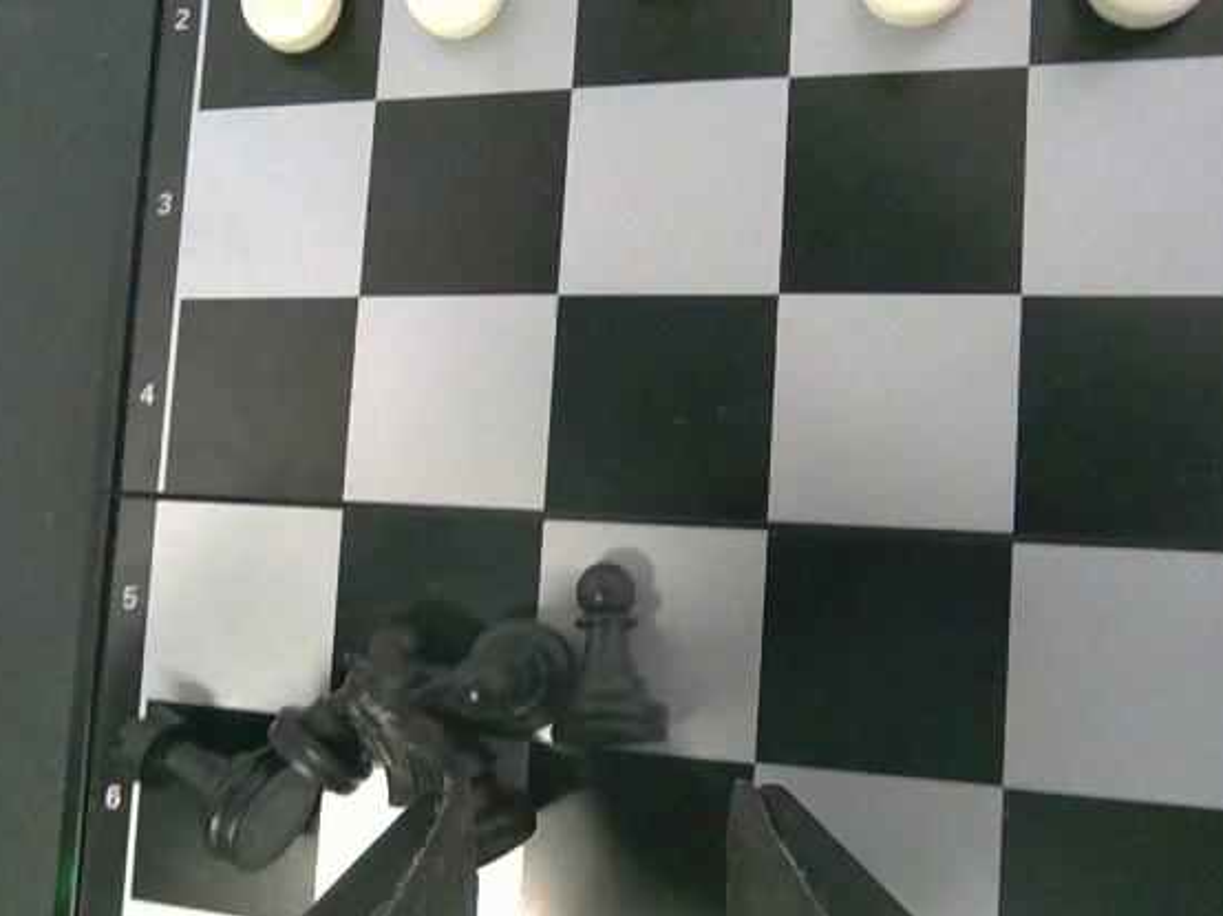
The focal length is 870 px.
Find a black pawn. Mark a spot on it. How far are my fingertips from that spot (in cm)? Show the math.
Where the fingertips would meet: at (601, 832), depth ≈ 9.6 cm
Black pawn: at (612, 711), depth ≈ 11.0 cm
Ahead = object depth - fingertip depth = 11.0 - 9.6 = 1.4 cm
Right of the fingertips ≈ 0.2 cm
Down from the fingertips ≈ -1.0 cm
Distance = √(ahead² + right² + down²) = √(1.4² + 0.2² + (-1.0)²) = 1.7 cm
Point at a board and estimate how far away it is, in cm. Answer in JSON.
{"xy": [846, 325], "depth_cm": 11.8}
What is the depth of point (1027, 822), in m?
0.110
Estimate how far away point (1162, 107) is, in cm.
11.2
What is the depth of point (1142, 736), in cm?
10.8
